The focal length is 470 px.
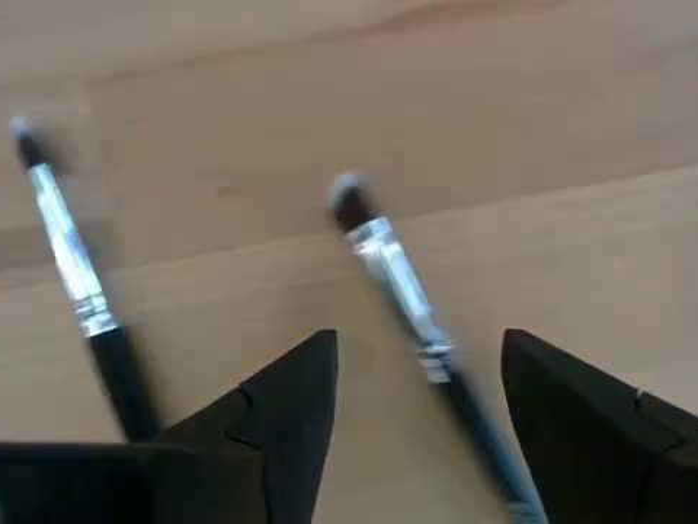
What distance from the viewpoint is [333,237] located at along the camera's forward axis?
125mm

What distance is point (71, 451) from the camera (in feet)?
0.116

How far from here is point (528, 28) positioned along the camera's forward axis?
12.4 cm

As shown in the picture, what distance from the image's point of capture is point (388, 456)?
12.5cm

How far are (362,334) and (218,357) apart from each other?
0.038m

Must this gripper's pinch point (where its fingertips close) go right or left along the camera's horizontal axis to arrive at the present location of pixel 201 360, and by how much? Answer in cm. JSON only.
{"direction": "left", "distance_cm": 5.2}

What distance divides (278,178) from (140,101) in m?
0.042

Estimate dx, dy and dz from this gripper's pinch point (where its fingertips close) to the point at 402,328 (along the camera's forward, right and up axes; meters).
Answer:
(0.015, 0.001, 0.003)

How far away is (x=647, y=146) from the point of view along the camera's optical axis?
0.404 feet

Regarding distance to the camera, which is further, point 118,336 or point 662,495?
point 118,336

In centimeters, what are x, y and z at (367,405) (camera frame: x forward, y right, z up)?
(12.5, 0.5, -3.8)

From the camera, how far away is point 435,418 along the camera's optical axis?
12.4 cm

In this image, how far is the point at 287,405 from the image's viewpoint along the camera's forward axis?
0.225 ft

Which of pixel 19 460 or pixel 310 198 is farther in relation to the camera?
pixel 310 198

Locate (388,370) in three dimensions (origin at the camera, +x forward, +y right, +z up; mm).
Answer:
(125, 11, -29)

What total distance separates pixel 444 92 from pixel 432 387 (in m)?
0.078

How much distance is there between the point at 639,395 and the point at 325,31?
0.110 metres

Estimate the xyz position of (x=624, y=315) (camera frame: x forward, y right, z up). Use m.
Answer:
(0.123, 0.074, -0.014)

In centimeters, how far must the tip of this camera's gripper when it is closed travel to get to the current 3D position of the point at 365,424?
2.9

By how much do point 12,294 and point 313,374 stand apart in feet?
0.306

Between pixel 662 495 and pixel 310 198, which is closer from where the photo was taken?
pixel 662 495

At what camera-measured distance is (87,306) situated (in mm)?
123

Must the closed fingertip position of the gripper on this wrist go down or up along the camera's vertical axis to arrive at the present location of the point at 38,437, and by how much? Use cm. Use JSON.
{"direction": "down", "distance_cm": 2.6}

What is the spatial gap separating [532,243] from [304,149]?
0.065 m

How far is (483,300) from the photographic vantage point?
0.124 m
